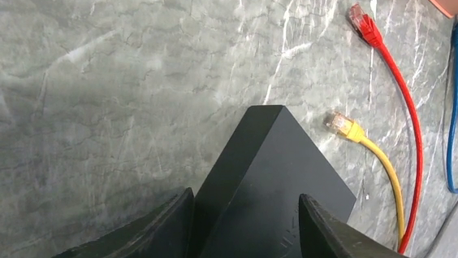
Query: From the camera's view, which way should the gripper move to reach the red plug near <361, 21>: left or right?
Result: Right.
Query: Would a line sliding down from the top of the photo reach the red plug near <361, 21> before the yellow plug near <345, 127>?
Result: Yes.
